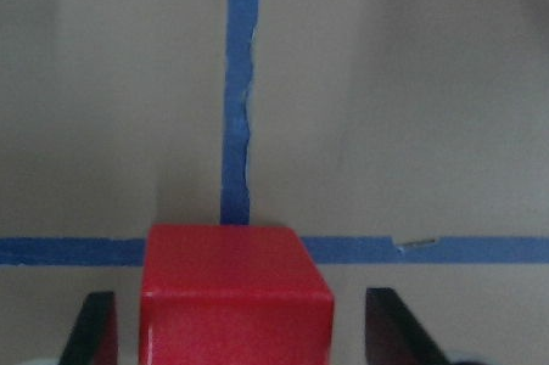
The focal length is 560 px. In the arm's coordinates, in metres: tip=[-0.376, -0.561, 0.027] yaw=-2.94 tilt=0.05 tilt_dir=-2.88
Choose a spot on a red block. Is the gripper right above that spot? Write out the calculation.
Red block: at (237, 302)
Going straight down, the gripper lands at: (238, 315)
Offset right in the image ≈ -0.002 m
Offset up in the image ≈ 0.012 m
Image right, in the arm's axes = (cos(yaw), sin(yaw)) = (cos(-2.94), sin(-2.94)) = (-0.980, -0.200)
Image up, in the arm's axes = (-sin(yaw), cos(yaw)) = (0.200, -0.980)
Move = offset right · image right + offset up · image up = -0.002 · (-0.980, -0.200) + 0.012 · (0.200, -0.980) = (0.004, -0.011) m
Goal = tip + move = (-0.376, -0.561) + (0.004, -0.011) = (-0.372, -0.572) m
Distance to move = √(0.004² + (-0.011)²) = 0.012 m
Lined up (within 0.02 m)? 0.012 < 0.02, so yes
